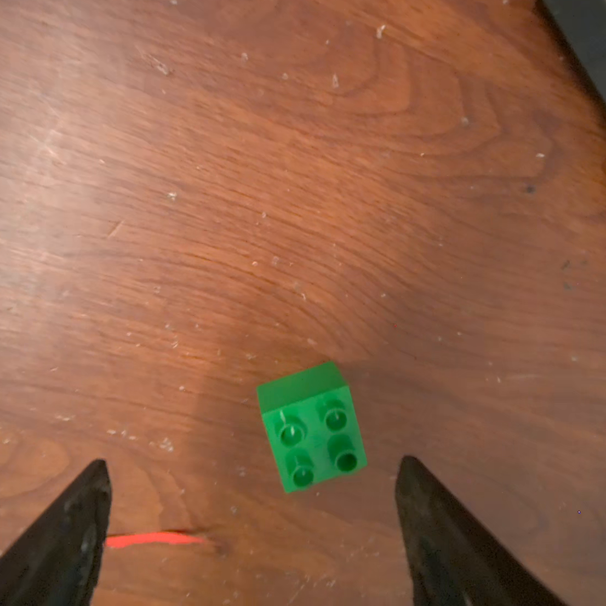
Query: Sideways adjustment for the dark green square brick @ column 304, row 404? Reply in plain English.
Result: In the left-right direction, the dark green square brick @ column 304, row 404 is displaced from the claw by 1.6 cm to the right.
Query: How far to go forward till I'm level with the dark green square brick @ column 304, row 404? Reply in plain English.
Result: The axial distance from the jaws to the dark green square brick @ column 304, row 404 is 3.0 cm.
